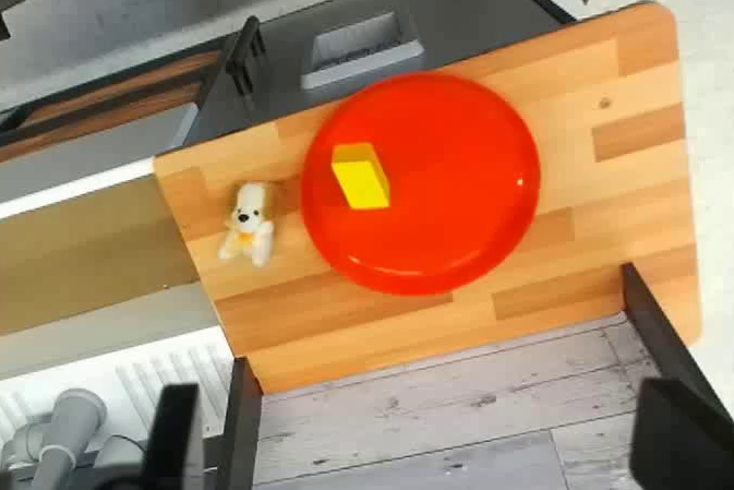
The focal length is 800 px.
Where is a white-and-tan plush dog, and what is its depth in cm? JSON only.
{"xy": [250, 228], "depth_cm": 62.7}
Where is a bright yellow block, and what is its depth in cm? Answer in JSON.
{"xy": [357, 168], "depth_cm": 56.9}
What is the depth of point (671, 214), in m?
0.627
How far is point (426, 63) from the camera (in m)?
0.623
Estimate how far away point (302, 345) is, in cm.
72.1
